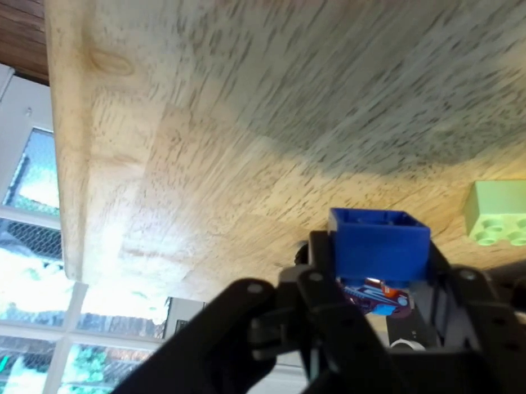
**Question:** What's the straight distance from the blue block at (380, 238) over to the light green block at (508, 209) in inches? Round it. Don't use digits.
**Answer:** four inches

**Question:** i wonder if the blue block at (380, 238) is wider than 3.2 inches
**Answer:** no

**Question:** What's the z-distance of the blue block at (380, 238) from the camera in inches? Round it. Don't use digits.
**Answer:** five inches

